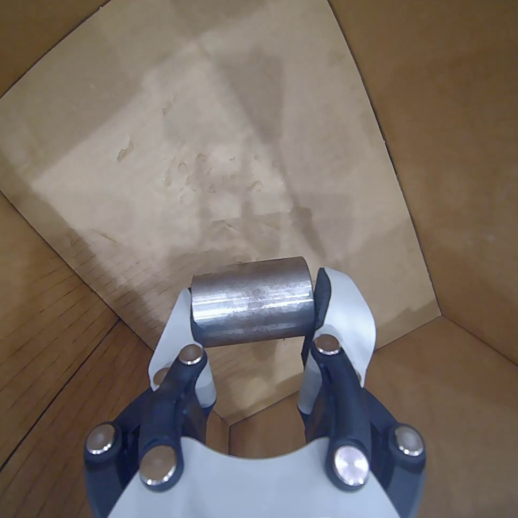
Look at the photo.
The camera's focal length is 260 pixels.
### Measure the short steel cylinder for me, longest side.
About 1.9 inches

### Grasp planning: width of the short steel cylinder?
About 1.3 inches

### Could you estimate how far the cardboard box is from the camera?
About 3.7 inches

